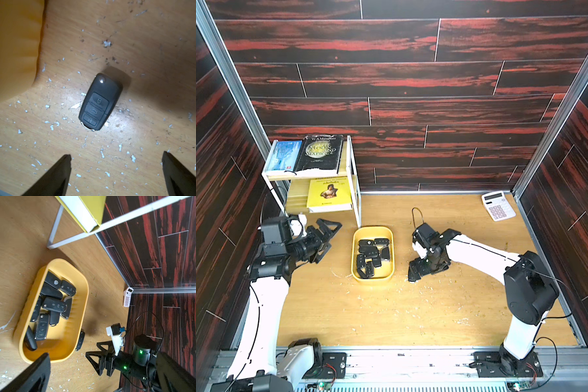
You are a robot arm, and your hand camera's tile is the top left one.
In the gripper's forward direction, the gap from the tips to the black car key near [100, 102] measures 4.0 cm.
For a straight-on approach to the black car key near [100, 102], shift the end effector 1.5 cm to the left and 3.1 cm up.
Projected onto the approach axis, the distance from the fingertips to the shallow yellow bin near [6, 50] comes to 2.3 cm.
In the photo, the shallow yellow bin near [6, 50] is found to the left of the gripper.
